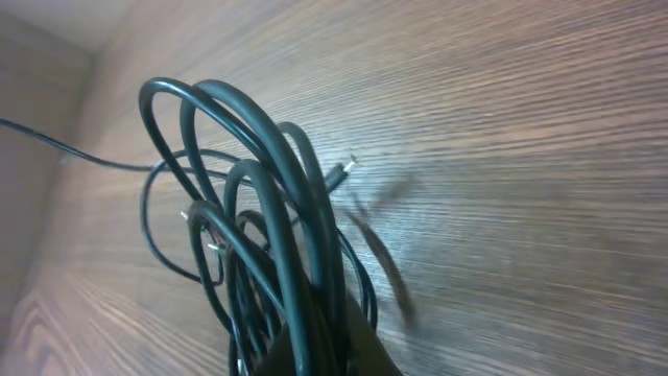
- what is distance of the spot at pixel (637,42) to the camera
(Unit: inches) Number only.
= 4.9
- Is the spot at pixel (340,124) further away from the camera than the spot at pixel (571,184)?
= Yep.
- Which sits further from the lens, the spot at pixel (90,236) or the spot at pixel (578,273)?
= spot at pixel (90,236)
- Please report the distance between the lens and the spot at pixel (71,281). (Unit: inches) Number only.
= 19.6
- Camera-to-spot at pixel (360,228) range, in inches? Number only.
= 7.3
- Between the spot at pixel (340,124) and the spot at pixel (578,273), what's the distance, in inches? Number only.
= 5.6
